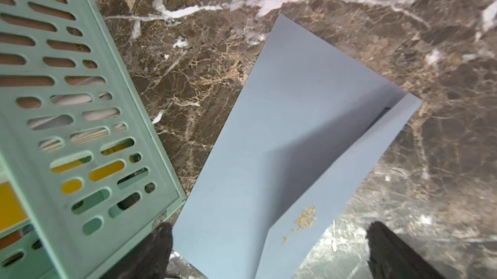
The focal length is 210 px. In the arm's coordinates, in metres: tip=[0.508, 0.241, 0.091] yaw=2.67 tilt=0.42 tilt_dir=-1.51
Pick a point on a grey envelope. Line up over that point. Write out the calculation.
Grey envelope: at (317, 118)
Where the gripper would land: (290, 176)
Error right in the image ≈ 0.020 m
Error up in the image ≈ 0.044 m
Image right, in the arm's axes = (cos(yaw), sin(yaw)) = (cos(2.67), sin(2.67)) = (-0.891, 0.454)
Image up, in the arm's axes = (-sin(yaw), cos(yaw)) = (-0.454, -0.891)
Move = error right · image right + error up · image up = 0.020 · (-0.891, 0.454) + 0.044 · (-0.454, -0.891) = (-0.038, -0.030) m
New position = tip + move = (0.508, 0.241) + (-0.038, -0.030) = (0.470, 0.211) m
Length of the move = √((-0.038)² + (-0.030)²) = 0.048 m
Lined up already (within 0.02 m)? 0.048 ≥ 0.02, so no
